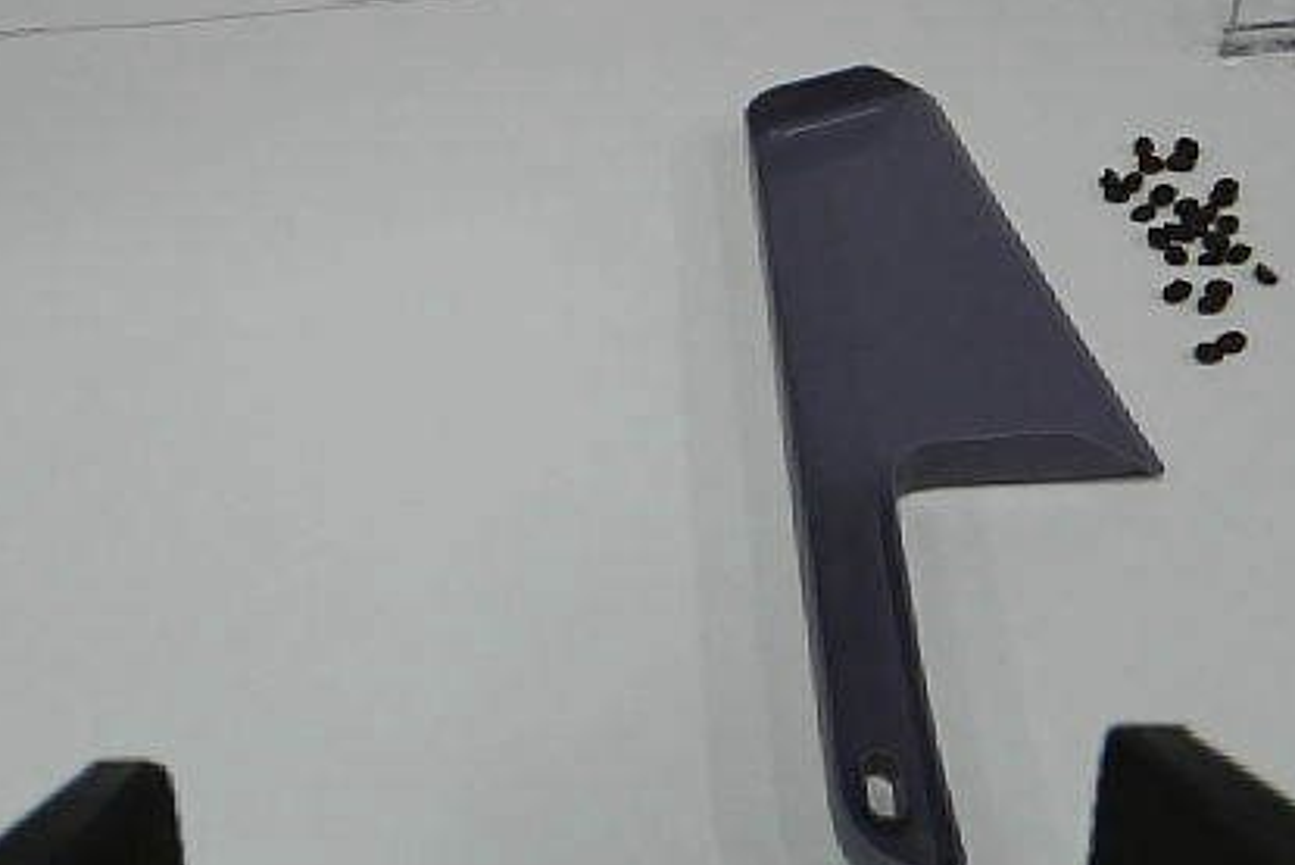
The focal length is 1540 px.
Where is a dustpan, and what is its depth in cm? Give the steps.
Position in the image: (940, 326)
Opposite edges: (793, 491), (1149, 447)
Apparent size = √((1149 - 793)² + (491 - 447)²) = 359 px
True size ≈ 10.7 cm
Distance from the camera = focal length × true size / apparent size = 1540 × 10.7 / 359 = 45.9 cm
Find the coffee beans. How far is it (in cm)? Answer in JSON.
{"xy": [1193, 235], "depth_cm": 51.9}
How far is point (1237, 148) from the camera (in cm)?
54.8
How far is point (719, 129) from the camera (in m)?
0.567
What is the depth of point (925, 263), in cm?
51.0
